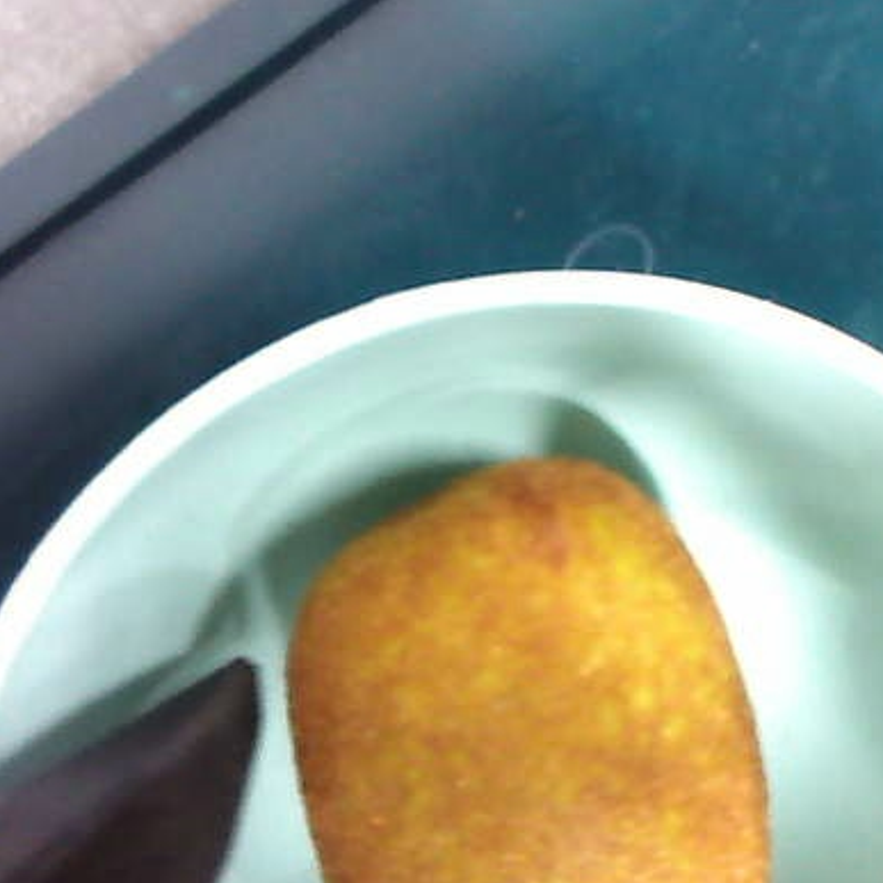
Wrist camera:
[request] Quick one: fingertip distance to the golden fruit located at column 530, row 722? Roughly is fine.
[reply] ~15 mm
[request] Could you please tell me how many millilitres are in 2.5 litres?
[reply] 2,500 millilitres
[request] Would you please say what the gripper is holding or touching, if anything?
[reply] The gripper doesn't appear to be holding or touching anything.
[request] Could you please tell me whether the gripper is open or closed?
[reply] It appears to be open
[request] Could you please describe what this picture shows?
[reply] A golden-brown, rounded object, possibly a fruit, sits in a pale green bowl with a white rim on a dark surface, with a dark pointed gripper finger at the lower left.
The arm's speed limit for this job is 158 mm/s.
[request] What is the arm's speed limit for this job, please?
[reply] 158 mm/s
